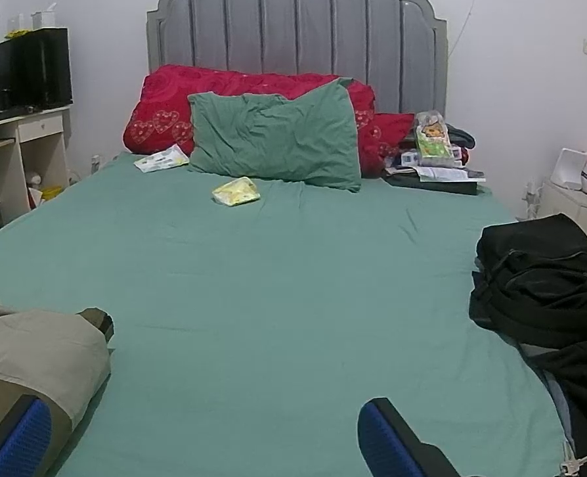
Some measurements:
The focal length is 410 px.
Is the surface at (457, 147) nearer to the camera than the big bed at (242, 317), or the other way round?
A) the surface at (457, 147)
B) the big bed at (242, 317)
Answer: B
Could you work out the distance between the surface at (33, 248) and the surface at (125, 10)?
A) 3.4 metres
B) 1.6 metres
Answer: B
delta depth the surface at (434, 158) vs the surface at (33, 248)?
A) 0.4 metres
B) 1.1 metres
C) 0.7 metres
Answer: C
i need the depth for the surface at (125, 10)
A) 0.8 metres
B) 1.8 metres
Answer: B
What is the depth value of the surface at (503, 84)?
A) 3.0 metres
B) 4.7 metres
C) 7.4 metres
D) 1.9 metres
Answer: D
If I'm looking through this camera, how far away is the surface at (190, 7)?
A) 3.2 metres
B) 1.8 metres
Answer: B
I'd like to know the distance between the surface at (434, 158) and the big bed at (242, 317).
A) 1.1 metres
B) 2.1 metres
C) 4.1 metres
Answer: A
